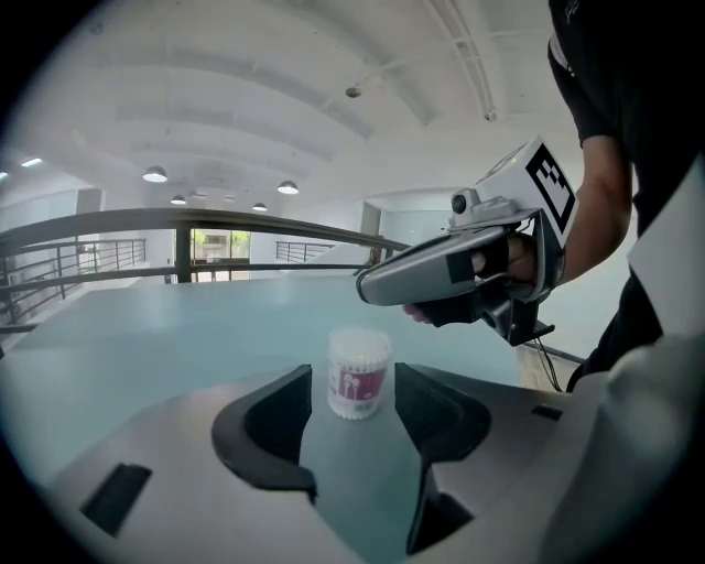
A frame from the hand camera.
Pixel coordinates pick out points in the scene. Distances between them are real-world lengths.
point-to-point distance the spot at 345,164–the spot at 389,132 = 1.38 m
depth of the spot at 467,162 = 2.05 m
range to the spot at 477,358 = 0.25 m
